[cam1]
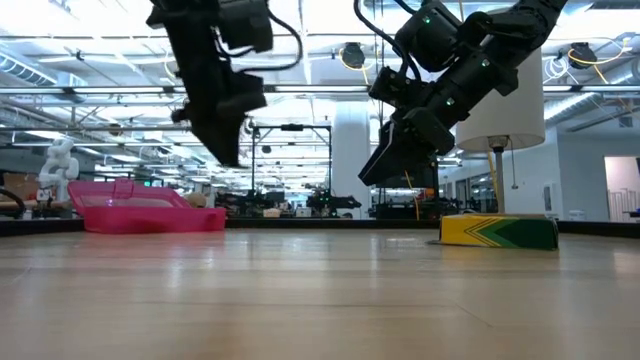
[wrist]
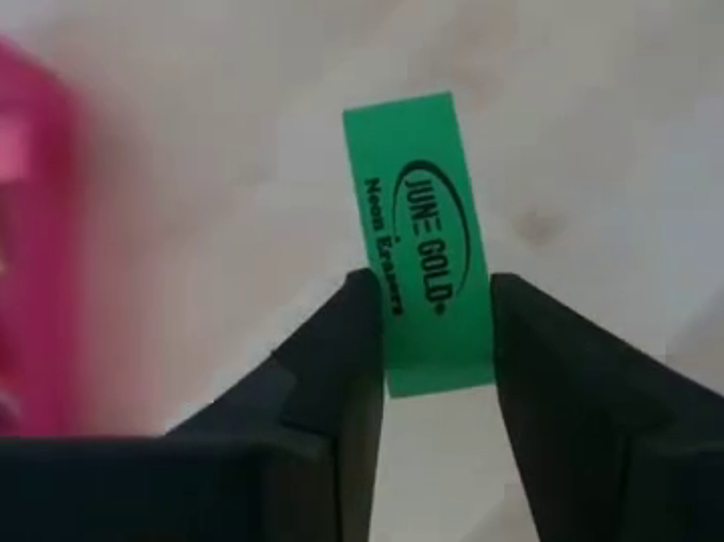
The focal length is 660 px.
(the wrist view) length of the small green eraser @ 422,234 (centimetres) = 4.6
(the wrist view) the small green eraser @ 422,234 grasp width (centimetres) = 1.8
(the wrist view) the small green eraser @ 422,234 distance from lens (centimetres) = 10.2
